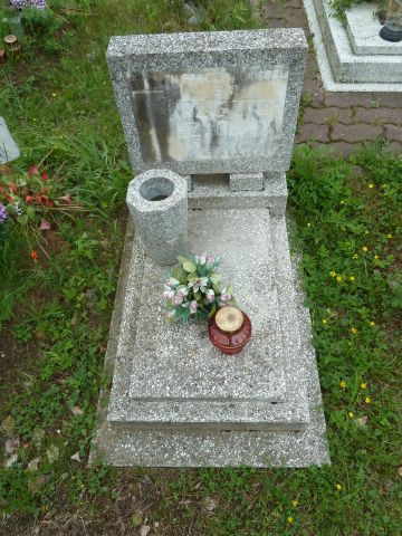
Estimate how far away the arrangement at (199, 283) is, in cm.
111.5
